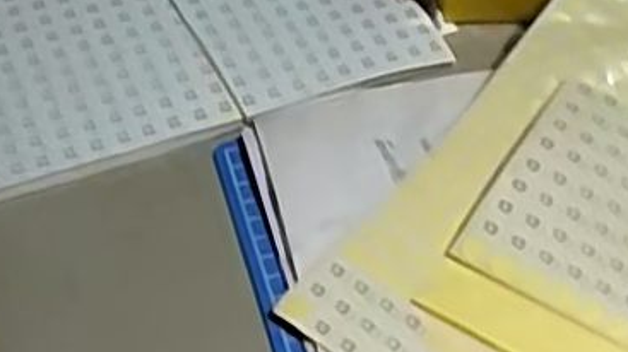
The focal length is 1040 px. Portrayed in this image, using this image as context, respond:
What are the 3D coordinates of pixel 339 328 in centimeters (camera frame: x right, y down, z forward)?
(1.0, 5.7, 38.5)

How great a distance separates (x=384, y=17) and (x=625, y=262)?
0.550 feet

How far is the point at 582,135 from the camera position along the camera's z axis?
1.429 ft

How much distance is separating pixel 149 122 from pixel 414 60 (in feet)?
0.41

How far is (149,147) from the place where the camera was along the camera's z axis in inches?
17.52

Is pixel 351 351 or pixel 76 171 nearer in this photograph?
pixel 351 351

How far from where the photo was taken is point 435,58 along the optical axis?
481mm

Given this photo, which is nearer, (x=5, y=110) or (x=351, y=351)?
(x=351, y=351)

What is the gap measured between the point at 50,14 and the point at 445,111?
7.41 inches

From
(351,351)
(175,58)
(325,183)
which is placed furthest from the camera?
(175,58)

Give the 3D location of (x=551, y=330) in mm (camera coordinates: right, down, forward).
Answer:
(88, 57, 384)

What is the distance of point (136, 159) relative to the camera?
1.451ft

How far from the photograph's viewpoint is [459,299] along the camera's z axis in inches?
15.50

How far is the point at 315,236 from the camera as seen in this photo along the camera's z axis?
411 mm

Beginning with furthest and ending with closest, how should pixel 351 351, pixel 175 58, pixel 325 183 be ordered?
pixel 175 58, pixel 325 183, pixel 351 351

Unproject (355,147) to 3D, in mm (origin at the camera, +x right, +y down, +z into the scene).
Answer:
(17, -12, 442)

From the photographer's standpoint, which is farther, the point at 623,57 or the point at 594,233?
the point at 623,57

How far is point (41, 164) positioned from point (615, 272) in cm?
23.7

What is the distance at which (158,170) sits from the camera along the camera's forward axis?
0.44 meters

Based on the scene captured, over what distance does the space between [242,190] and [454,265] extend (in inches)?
3.75

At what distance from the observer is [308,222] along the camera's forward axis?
414mm

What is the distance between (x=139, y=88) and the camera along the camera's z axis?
462 millimetres

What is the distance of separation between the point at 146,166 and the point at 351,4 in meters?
0.13
